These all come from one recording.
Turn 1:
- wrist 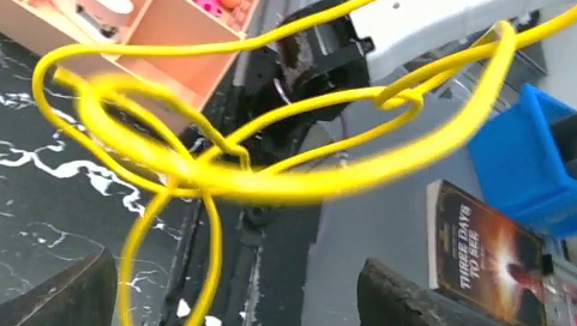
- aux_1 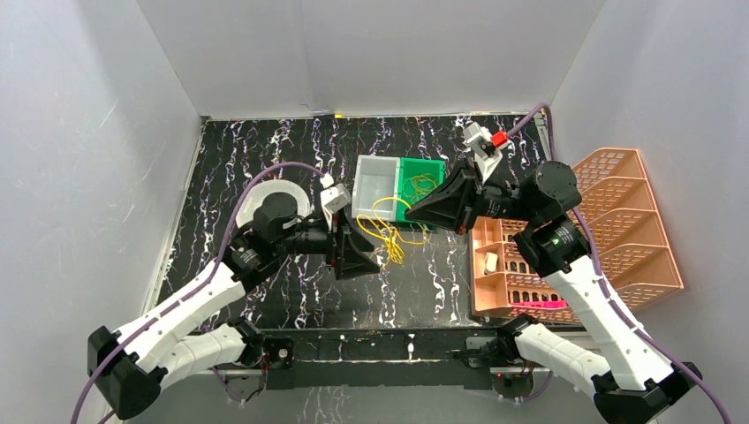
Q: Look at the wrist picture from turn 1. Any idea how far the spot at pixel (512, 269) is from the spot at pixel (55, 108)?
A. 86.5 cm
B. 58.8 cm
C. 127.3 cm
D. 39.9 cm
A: B
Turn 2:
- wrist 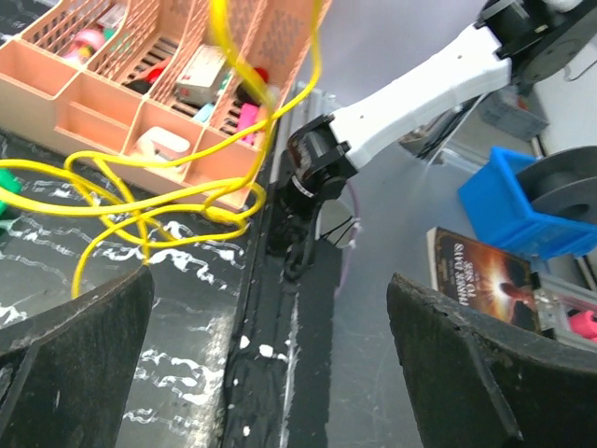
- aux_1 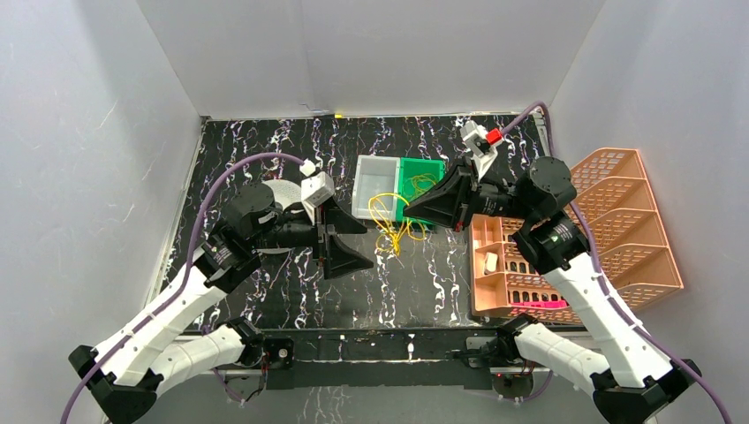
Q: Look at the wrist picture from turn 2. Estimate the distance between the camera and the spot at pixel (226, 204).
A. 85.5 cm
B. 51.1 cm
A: B
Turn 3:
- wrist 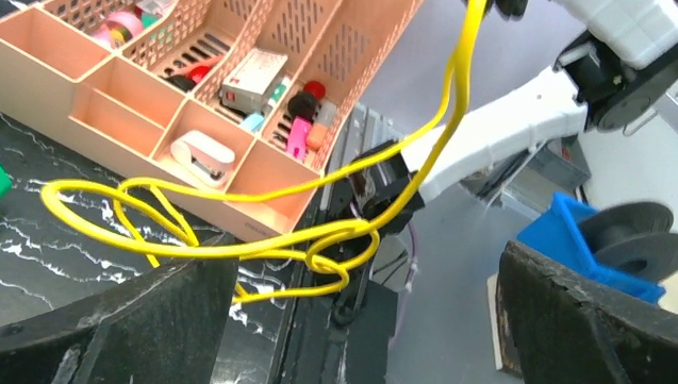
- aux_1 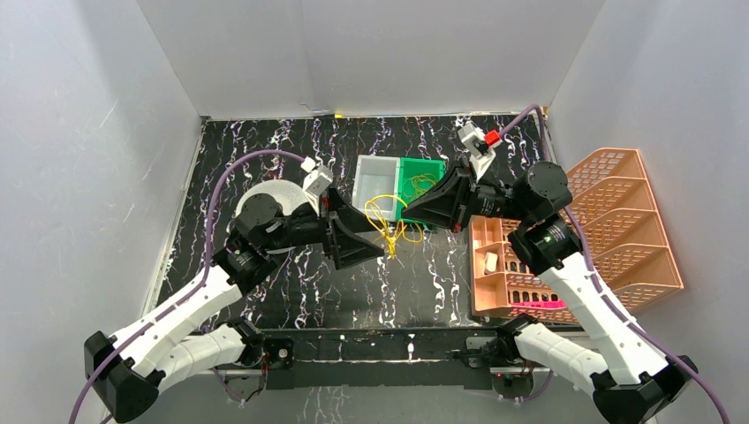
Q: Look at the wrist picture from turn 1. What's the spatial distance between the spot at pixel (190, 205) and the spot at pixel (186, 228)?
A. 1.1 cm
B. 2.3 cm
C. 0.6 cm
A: B
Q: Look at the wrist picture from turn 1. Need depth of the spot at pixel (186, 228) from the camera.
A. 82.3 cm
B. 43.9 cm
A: B
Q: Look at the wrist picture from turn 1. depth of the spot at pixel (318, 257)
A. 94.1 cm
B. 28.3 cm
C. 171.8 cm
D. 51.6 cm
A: D
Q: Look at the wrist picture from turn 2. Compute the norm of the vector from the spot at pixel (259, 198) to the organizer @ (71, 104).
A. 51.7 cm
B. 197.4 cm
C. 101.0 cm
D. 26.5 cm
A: D
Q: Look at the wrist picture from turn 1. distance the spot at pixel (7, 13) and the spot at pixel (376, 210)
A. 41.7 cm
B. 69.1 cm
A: A
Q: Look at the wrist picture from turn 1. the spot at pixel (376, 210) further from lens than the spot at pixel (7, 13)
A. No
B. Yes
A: B
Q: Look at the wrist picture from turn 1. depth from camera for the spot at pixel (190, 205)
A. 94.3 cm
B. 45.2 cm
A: B
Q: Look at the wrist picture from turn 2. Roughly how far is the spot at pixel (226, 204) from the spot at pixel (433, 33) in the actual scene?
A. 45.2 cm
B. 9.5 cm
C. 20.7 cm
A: A
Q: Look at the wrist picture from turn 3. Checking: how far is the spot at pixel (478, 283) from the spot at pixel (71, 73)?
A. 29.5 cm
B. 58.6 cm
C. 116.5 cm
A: B
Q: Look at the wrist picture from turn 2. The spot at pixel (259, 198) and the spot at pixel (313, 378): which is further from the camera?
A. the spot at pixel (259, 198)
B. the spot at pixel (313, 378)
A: A
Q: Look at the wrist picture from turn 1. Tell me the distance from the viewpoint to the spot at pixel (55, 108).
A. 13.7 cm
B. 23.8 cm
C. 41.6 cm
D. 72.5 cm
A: C
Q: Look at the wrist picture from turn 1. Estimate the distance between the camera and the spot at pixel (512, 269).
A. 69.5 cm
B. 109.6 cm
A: A
